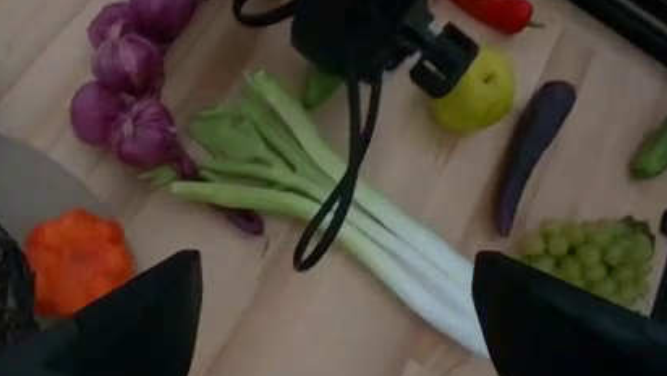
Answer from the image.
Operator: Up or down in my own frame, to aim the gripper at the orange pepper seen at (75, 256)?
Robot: For pointing at the orange pepper seen at (75, 256), the required vertical shift in the gripper's own frame is down.
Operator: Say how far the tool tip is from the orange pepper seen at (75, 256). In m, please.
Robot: The orange pepper seen at (75, 256) is 0.287 m away.
